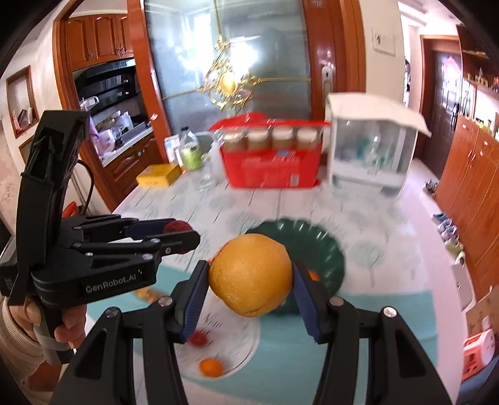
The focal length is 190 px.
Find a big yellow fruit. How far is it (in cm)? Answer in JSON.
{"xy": [250, 274], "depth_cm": 10.0}
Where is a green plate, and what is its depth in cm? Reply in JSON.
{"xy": [309, 244], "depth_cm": 41.3}
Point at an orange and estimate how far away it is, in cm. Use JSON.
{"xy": [212, 367], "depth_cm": 22.6}
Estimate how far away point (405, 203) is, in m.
0.47
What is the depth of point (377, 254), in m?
0.37
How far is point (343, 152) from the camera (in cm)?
45.6
